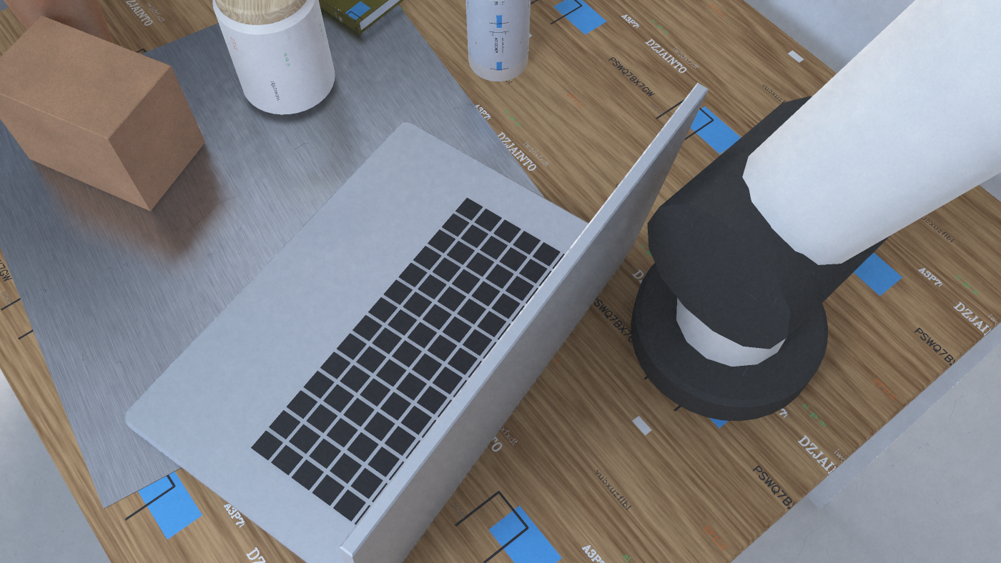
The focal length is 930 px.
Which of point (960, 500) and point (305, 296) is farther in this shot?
point (960, 500)

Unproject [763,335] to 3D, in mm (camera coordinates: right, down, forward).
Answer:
(158, 32, 556)

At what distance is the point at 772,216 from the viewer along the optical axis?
0.509 metres

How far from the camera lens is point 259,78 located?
0.780 m

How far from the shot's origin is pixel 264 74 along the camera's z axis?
774 millimetres

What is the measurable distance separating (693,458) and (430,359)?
0.677 feet

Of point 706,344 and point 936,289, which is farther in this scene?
point 936,289

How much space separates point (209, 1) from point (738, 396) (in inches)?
24.46

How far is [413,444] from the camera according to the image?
2.172 ft

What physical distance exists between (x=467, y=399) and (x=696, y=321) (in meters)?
0.245

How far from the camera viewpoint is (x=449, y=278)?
72.8 centimetres

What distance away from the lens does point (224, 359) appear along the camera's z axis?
695mm

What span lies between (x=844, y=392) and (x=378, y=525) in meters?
0.411

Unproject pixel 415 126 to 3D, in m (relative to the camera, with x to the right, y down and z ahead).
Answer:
(-0.074, -0.134, 0.804)

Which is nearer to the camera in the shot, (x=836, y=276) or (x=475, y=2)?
(x=836, y=276)

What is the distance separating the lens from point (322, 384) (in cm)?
68.4

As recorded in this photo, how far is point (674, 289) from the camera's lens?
605 mm
